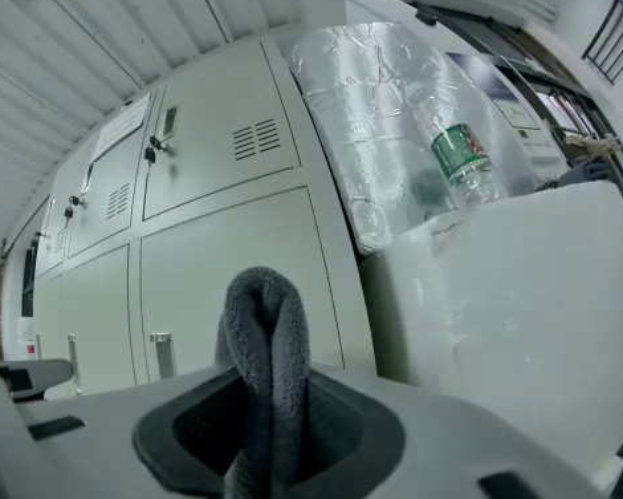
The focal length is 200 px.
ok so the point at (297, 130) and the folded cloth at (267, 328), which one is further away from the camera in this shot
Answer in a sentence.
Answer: Looking at the point at (297, 130) and the folded cloth at (267, 328), the one further back is the point at (297, 130).
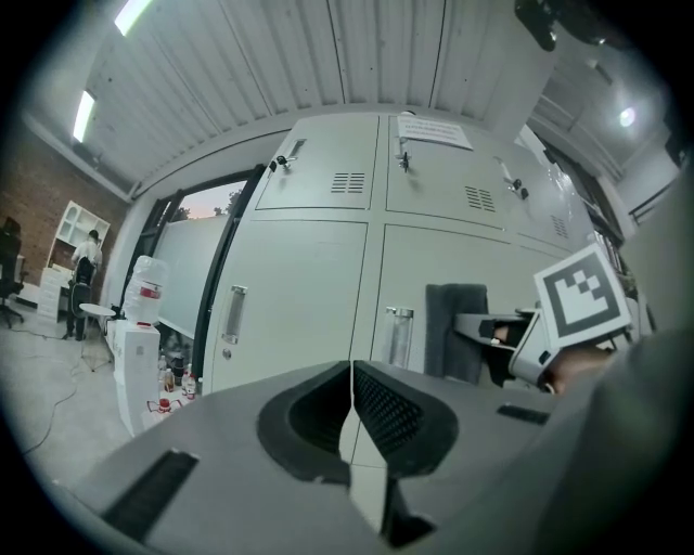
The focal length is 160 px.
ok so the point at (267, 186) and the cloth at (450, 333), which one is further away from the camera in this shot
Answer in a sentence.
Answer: Looking at the point at (267, 186) and the cloth at (450, 333), the one further back is the point at (267, 186).
